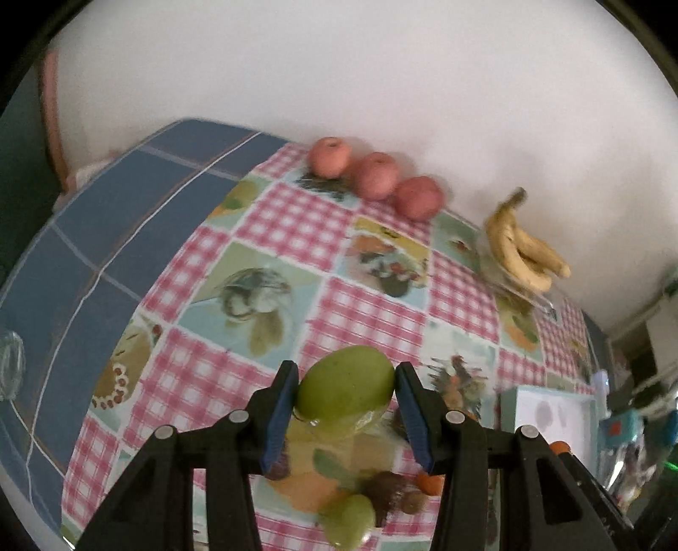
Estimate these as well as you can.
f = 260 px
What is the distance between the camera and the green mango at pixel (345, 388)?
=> around 0.099 m
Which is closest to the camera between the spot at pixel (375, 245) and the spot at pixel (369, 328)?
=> the spot at pixel (369, 328)
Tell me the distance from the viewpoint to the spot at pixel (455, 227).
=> around 0.431 m
